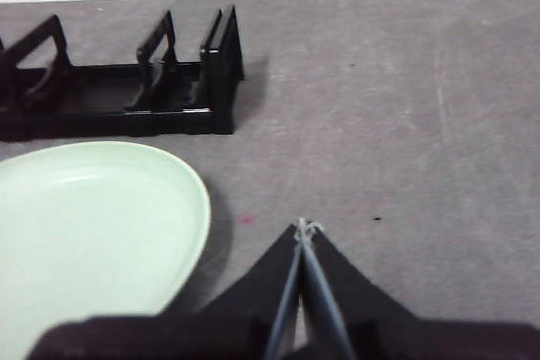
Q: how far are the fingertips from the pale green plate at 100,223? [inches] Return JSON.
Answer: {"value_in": 8.5}
